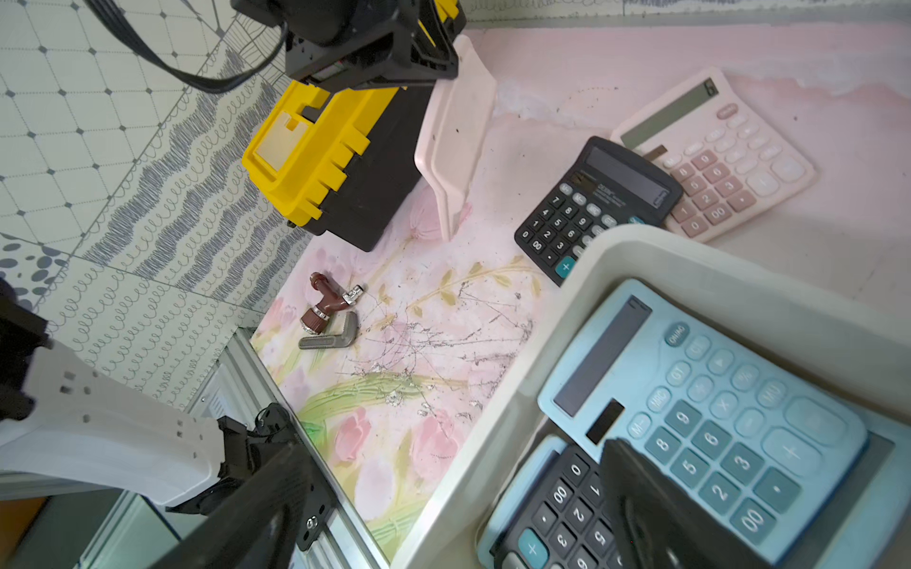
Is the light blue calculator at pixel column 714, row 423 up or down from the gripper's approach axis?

down

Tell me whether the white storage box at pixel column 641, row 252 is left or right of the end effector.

right

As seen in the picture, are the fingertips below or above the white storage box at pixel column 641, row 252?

below

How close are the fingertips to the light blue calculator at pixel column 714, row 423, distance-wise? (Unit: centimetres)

20.1

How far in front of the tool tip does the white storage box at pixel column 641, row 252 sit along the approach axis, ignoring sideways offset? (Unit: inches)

5.4

